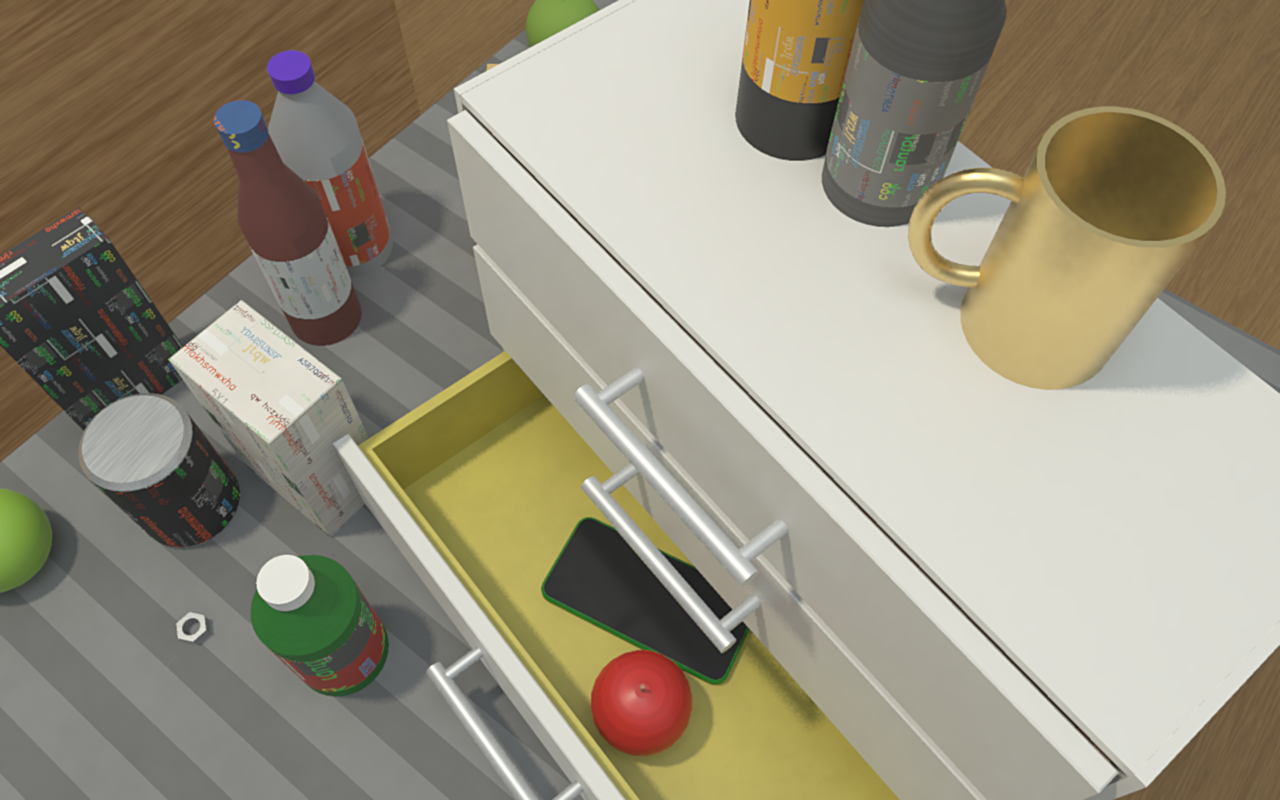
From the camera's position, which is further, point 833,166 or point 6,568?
point 6,568

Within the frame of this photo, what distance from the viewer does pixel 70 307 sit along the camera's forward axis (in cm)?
71.2

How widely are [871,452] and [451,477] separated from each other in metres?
0.427

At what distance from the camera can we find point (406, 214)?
0.930 m

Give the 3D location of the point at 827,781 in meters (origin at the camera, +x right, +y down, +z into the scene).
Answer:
(0.125, 0.254, 0.688)

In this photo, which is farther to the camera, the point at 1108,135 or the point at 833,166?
the point at 833,166

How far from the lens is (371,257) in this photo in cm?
88.4

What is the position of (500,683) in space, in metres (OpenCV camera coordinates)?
(-0.094, 0.192, 0.699)

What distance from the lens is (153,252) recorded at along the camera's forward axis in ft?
4.232

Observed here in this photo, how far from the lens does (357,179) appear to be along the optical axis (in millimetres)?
811

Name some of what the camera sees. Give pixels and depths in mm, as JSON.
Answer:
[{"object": "phone", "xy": [638, 600], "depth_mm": 739}, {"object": "nut", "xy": [188, 623], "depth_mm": 739}]

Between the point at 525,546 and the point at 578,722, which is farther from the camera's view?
the point at 525,546

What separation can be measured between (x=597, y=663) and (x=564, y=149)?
36.9cm

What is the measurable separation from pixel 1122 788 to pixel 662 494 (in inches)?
8.88

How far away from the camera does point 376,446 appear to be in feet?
2.354

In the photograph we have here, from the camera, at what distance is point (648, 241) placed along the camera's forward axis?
0.501m

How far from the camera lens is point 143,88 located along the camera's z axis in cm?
114.6

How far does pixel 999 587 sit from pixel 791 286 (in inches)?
6.51
